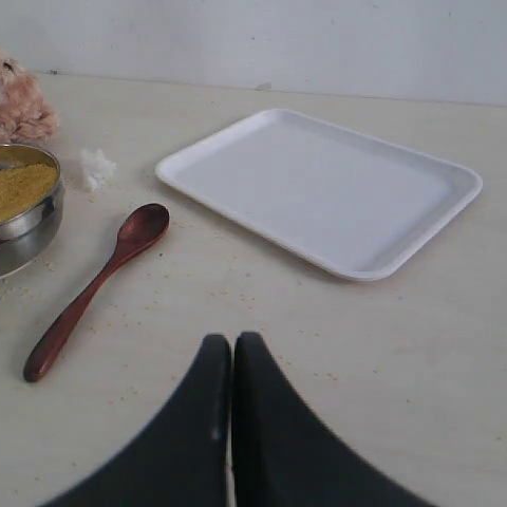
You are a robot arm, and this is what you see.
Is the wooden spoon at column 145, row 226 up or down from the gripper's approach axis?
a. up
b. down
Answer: b.
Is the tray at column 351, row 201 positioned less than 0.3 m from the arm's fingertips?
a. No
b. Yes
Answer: a.
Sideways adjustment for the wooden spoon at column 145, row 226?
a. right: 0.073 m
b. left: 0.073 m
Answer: b.
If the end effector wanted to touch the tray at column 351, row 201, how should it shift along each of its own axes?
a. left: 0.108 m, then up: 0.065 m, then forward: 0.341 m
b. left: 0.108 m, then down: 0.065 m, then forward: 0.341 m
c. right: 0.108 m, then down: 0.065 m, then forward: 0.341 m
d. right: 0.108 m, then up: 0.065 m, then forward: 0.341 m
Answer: c.
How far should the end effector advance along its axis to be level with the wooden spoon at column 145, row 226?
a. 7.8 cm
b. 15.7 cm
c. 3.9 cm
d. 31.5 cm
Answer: d.
